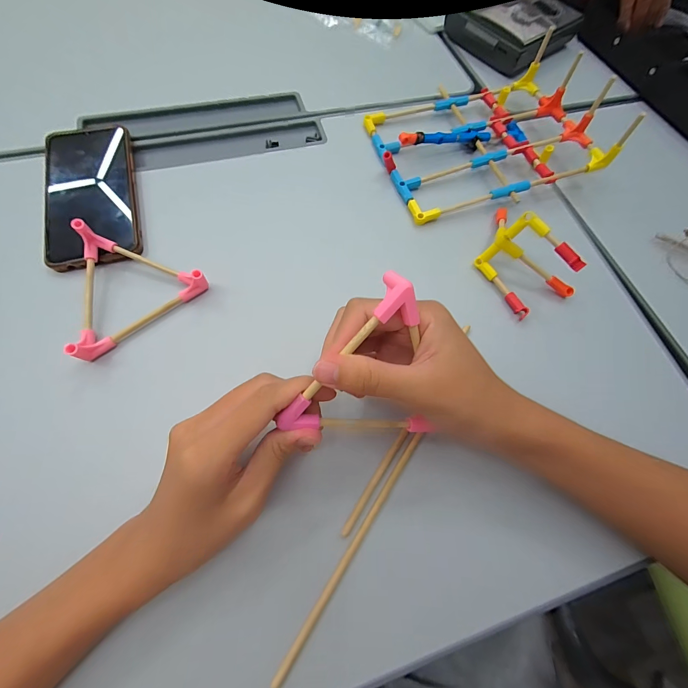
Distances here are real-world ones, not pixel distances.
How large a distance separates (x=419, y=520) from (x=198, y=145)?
0.422m

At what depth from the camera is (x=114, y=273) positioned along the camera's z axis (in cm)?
28.2

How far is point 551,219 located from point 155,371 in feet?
1.359

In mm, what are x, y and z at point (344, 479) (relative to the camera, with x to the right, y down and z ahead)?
(0, 98, 233)

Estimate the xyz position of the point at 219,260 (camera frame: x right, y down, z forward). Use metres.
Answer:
(-0.115, -0.077, 0.296)

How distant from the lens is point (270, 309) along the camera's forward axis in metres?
0.298

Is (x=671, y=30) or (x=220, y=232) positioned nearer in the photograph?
(x=220, y=232)

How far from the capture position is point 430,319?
0.574 ft

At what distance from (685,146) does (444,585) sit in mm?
588

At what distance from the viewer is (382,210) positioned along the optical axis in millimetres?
334

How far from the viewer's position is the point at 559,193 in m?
0.359

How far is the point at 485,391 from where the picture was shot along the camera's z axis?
0.578ft

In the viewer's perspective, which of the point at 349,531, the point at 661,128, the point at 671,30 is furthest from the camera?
the point at 671,30

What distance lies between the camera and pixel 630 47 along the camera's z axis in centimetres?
44.3

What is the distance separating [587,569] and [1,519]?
0.613m

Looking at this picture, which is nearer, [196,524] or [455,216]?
[196,524]

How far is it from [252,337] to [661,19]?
28.06 inches

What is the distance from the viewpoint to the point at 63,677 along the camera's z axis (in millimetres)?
172

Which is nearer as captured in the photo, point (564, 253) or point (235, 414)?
point (235, 414)

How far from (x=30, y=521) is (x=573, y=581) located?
605 millimetres

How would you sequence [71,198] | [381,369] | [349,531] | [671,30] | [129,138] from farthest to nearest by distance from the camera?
[671,30] > [129,138] > [71,198] > [349,531] > [381,369]

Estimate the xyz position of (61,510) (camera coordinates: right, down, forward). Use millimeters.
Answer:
(-396, 233, 451)

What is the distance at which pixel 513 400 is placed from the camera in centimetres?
18.3
